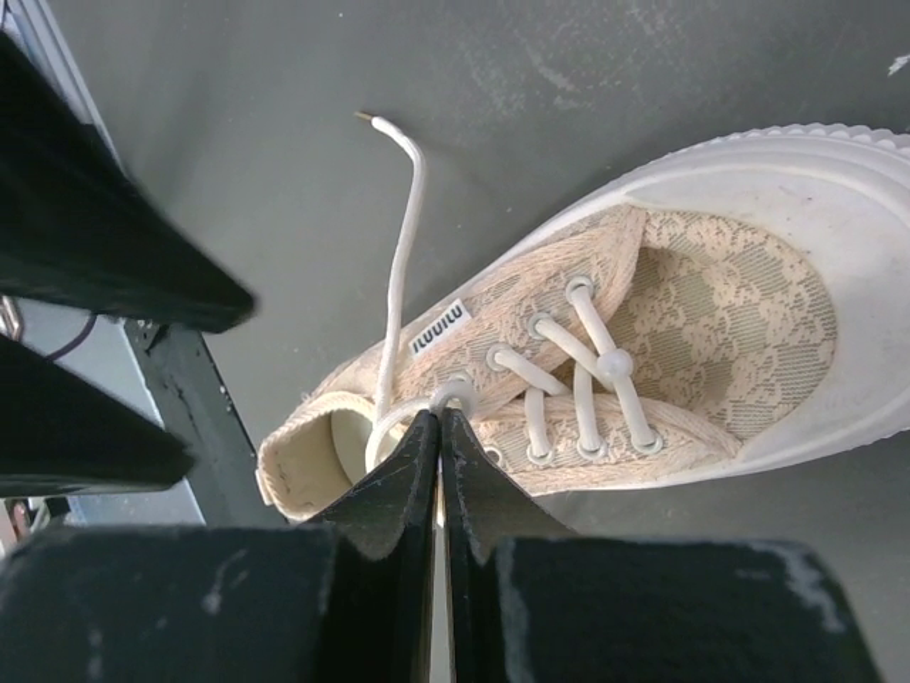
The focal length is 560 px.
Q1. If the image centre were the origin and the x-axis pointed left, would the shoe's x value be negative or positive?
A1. negative

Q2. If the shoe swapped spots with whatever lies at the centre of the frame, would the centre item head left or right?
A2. right

